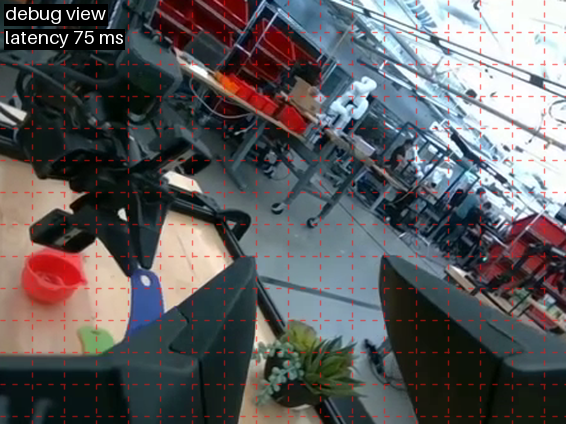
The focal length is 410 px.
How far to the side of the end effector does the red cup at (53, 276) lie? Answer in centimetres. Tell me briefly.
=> 25.5 cm to the left, roughly.
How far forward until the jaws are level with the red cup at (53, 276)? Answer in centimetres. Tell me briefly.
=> 29.2 cm forward.
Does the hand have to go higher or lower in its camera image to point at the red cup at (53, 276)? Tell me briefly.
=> Direction: down.
